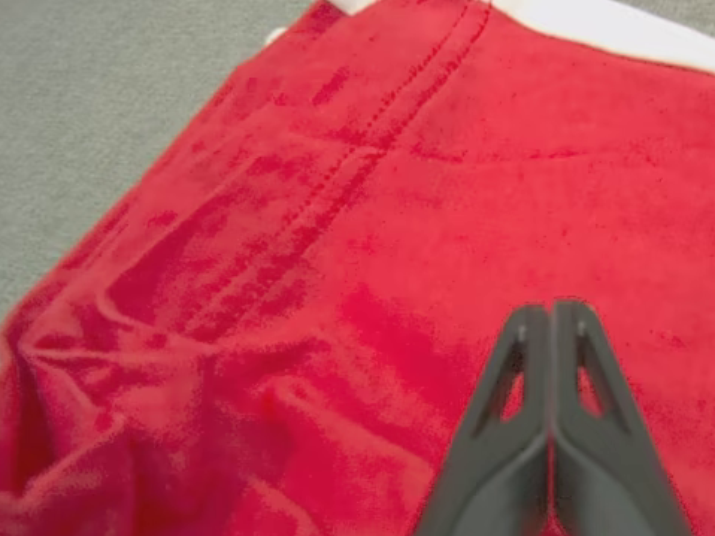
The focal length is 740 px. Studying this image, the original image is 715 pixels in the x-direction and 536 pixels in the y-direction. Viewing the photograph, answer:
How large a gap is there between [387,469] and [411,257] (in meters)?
0.040

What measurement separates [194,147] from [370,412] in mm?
75

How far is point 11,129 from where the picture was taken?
12.29 inches

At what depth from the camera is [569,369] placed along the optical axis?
0.083 meters

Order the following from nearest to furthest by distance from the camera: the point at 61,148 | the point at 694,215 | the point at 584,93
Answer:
1. the point at 694,215
2. the point at 584,93
3. the point at 61,148

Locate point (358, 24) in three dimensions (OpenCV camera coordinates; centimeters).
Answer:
(0.1, -5.4, 16.6)

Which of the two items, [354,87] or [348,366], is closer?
[348,366]

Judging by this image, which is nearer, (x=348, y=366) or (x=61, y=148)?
(x=348, y=366)

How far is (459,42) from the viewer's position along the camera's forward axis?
160 mm

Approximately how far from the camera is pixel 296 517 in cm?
12.2

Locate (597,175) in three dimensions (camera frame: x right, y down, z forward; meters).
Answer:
(0.046, -0.018, 0.136)

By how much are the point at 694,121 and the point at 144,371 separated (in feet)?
0.367

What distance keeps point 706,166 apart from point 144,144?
198 mm

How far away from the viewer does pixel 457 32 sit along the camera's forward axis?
6.34 inches

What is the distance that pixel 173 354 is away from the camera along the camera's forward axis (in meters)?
0.139

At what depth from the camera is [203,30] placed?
12.33 inches

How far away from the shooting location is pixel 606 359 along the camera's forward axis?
8.5cm

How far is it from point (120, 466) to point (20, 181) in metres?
0.183

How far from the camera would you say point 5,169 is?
293 mm

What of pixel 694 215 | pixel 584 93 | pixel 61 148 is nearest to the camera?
pixel 694 215

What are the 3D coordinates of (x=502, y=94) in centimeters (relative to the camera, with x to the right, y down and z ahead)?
(3.0, -3.7, 15.2)

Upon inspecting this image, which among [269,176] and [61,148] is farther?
[61,148]
